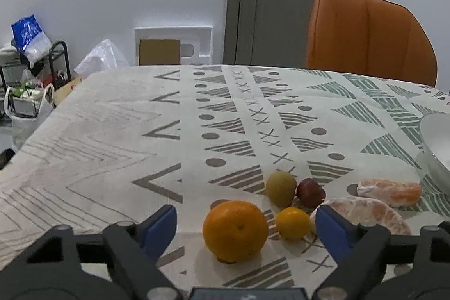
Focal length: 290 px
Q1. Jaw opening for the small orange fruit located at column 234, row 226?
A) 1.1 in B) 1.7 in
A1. B) 1.7 in

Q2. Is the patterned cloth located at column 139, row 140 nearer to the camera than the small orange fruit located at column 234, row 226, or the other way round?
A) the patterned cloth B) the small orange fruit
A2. B) the small orange fruit

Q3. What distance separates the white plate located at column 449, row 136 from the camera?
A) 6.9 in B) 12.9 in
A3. B) 12.9 in

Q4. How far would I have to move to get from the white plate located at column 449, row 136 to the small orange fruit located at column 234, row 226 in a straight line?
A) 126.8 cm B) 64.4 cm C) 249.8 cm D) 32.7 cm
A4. D) 32.7 cm

